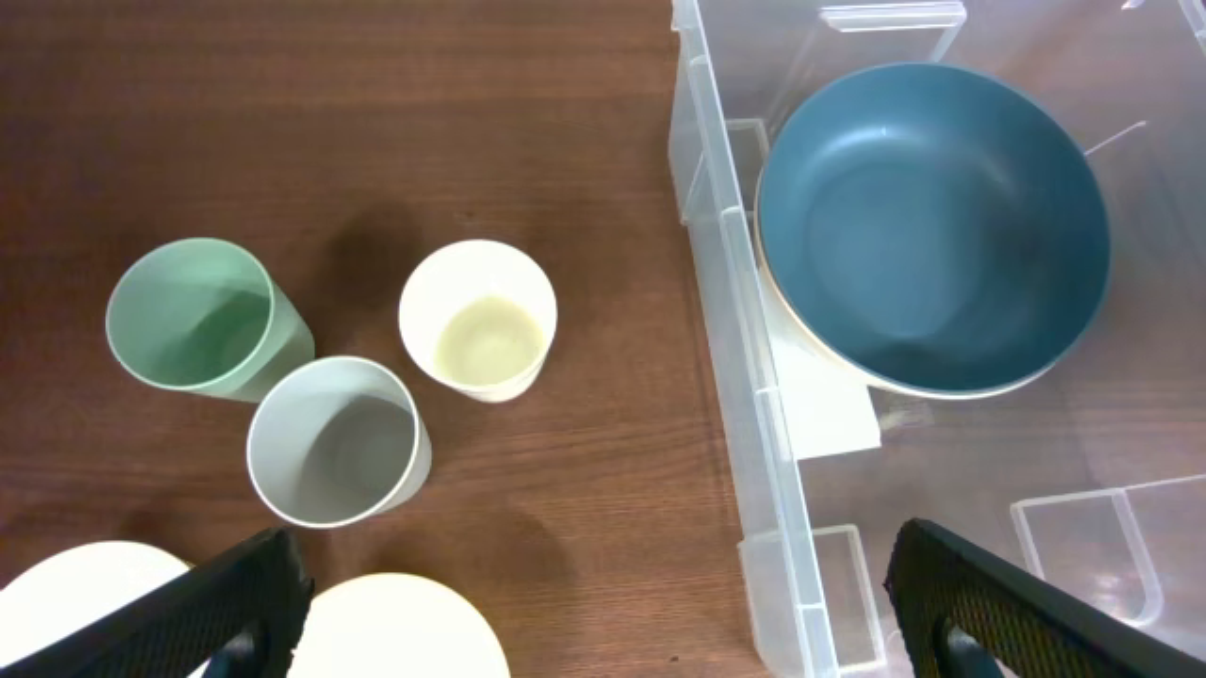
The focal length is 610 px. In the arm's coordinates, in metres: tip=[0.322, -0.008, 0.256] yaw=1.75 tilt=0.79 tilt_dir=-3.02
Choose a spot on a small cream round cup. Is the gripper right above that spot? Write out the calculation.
Small cream round cup: at (336, 439)
Spot straight below the gripper: (578, 550)
Gap right in the image ≈ -0.139 m
Gap up in the image ≈ 0.059 m
Image right, in the arm's axes = (cos(yaw), sin(yaw)) = (cos(1.75), sin(1.75)) = (-0.178, 0.984)
Image up, in the arm's axes = (-sin(yaw), cos(yaw)) = (-0.984, -0.178)
Move = gap right × image right + gap up × image up = -0.139 × (-0.178, 0.984) + 0.059 × (-0.984, -0.178) = (-0.033, -0.147) m
New position = tip + move = (0.322, -0.008) + (-0.033, -0.147) = (0.289, -0.155) m
Length of the move = √((-0.033)² + (-0.147)²) = 0.151 m
Lined up (within 0.02 m)? 0.151 ≥ 0.02, so no
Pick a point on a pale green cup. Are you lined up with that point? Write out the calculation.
Pale green cup: at (211, 338)
Spot straight below the gripper: (578, 550)
Gap right in the image ≈ -0.215 m
Gap up in the image ≈ 0.115 m
Image right, in the arm's axes = (cos(yaw), sin(yaw)) = (cos(1.75), sin(1.75)) = (-0.178, 0.984)
Image up, in the arm's axes = (-sin(yaw), cos(yaw)) = (-0.984, -0.178)
Move = gap right × image right + gap up × image up = -0.215 × (-0.178, 0.984) + 0.115 × (-0.984, -0.178) = (-0.075, -0.232) m
New position = tip + move = (0.322, -0.008) + (-0.075, -0.232) = (0.247, -0.240) m
Length of the move = √((-0.075)² + (-0.232)²) = 0.244 m
Lined up (within 0.02 m)? 0.244 ≥ 0.02, so no
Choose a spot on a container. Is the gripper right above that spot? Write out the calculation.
Container: at (1058, 468)
Spot straight below the gripper: (578, 550)
Gap right in the image ≈ 0.301 m
Gap up in the image ≈ 0.050 m
Image right, in the arm's axes = (cos(yaw), sin(yaw)) = (cos(1.75), sin(1.75)) = (-0.178, 0.984)
Image up, in the arm's axes = (-sin(yaw), cos(yaw)) = (-0.984, -0.178)
Move = gap right × image right + gap up × image up = 0.301 × (-0.178, 0.984) + 0.050 × (-0.984, -0.178) = (-0.103, 0.287) m
New position = tip + move = (0.322, -0.008) + (-0.103, 0.287) = (0.219, 0.279) m
Length of the move = √((-0.103)² + 0.287²) = 0.305 m
Lined up (within 0.02 m)? 0.305 ≥ 0.02, so no
